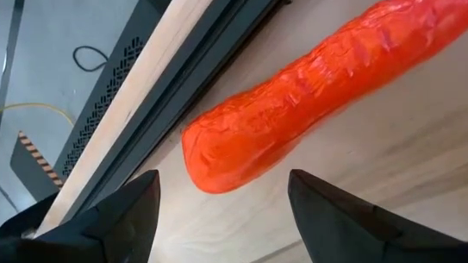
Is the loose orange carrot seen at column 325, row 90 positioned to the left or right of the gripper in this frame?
It's right for the loose orange carrot seen at column 325, row 90.

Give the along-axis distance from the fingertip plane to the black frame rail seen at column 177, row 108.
Close to 0.05 m.

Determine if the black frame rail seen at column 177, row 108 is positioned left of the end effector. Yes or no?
Yes

